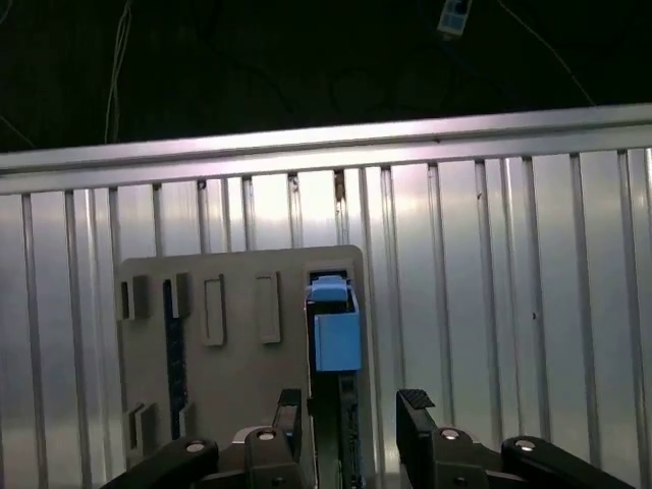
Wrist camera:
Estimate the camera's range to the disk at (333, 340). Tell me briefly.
185 mm from the camera.
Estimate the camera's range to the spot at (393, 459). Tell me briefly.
340 mm from the camera.
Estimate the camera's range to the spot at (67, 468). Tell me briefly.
351 mm from the camera.
